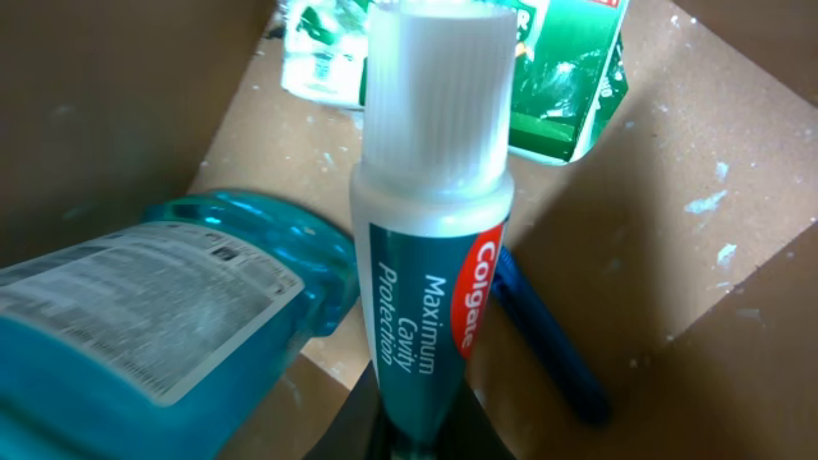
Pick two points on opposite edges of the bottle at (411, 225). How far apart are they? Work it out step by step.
True size ≈ 1.9 cm
Edges: (355, 225), (503, 227)
Apparent size = √((503 − 355)² + (227 − 225)²) = 148 px
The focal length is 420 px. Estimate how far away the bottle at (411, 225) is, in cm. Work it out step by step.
Distance = focal length × true size / apparent size = 420 × 1.9 / 148 = 5.4 cm
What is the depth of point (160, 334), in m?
0.087
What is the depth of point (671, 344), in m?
0.145
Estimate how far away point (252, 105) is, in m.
0.154
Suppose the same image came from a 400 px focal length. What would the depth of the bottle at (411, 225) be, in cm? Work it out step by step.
Distance = focal length × true size / apparent size = 400 × 1.9 / 148 = 5.1 cm
